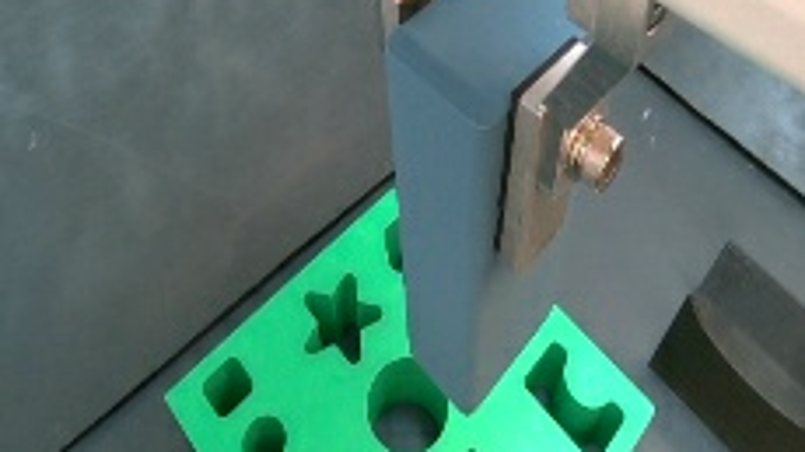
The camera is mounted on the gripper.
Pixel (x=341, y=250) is 4.8 cm above the work surface.
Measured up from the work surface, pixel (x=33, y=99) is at 14.6 cm.
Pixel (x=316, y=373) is 4.9 cm above the work surface.
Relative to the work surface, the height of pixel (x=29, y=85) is 15.2 cm.
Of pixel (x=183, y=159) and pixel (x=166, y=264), pixel (x=183, y=159) is higher.
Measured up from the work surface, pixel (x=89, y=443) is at 0.0 cm.
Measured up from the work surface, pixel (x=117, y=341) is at 3.1 cm.
